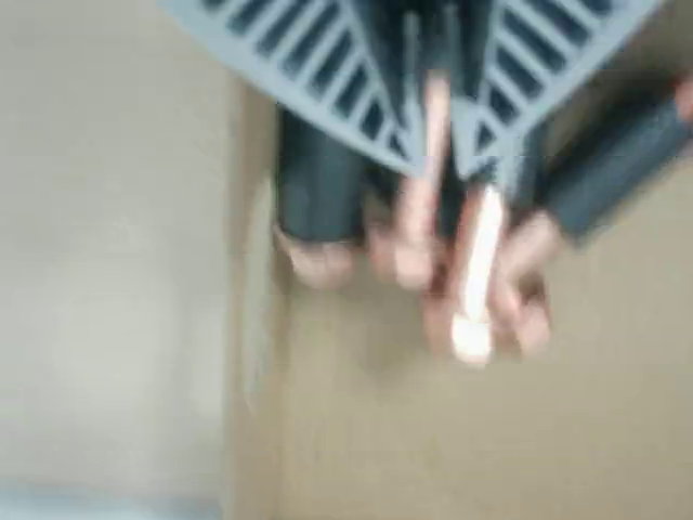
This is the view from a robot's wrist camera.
* **measured depth of the box floor at (412, 455):** 7.1 inches
* **the spot at (77, 365) camera range:** 8.3 inches
* **viewer distance to the spot at (325, 353):** 7.1 inches
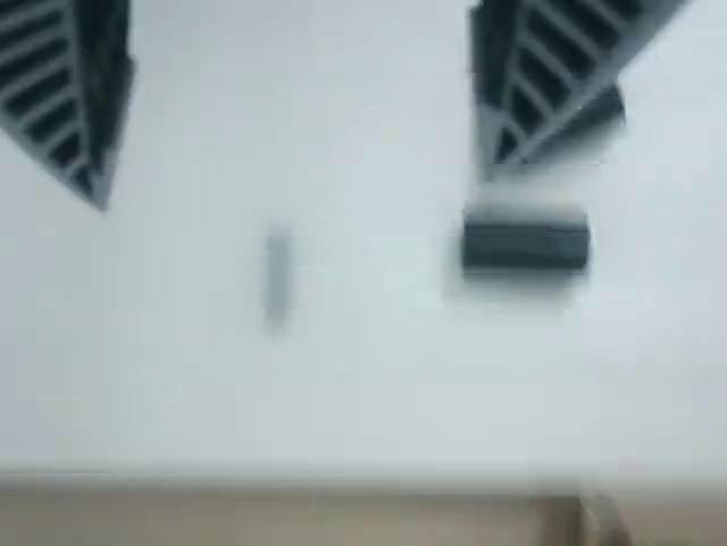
* **measured depth of the spot at (462, 145):** 11.7 inches
* **the spot at (126, 201) camera range:** 12.8 inches
* **viewer distance to the spot at (694, 408):** 10.4 inches
